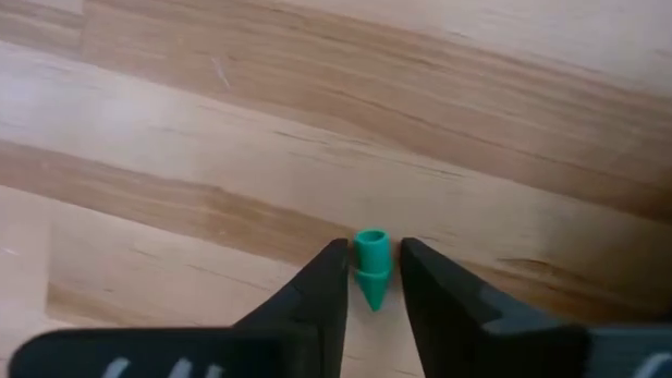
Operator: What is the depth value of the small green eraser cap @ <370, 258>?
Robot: I'd estimate 98 millimeters.
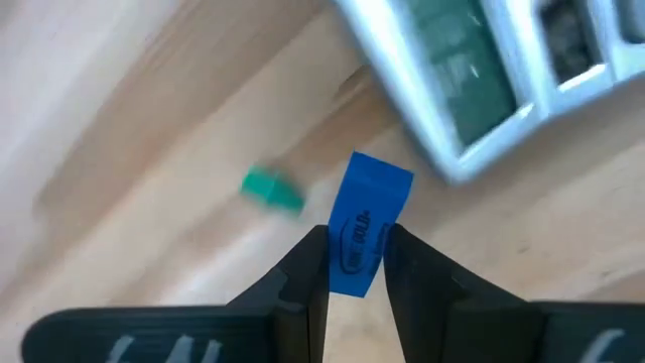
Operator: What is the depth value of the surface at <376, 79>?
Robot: I'd estimate 113 millimeters.
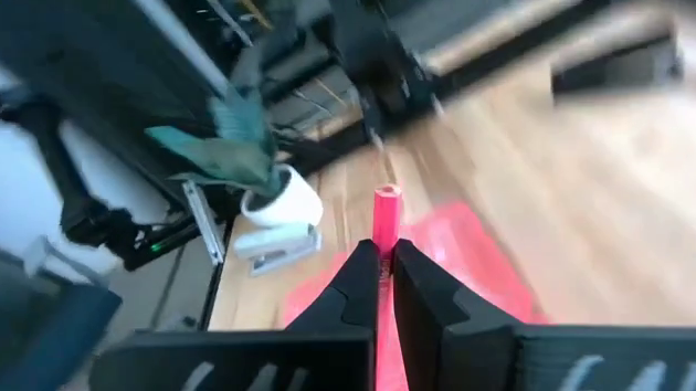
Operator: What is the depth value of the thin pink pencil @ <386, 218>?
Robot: I'd estimate 97 millimeters.
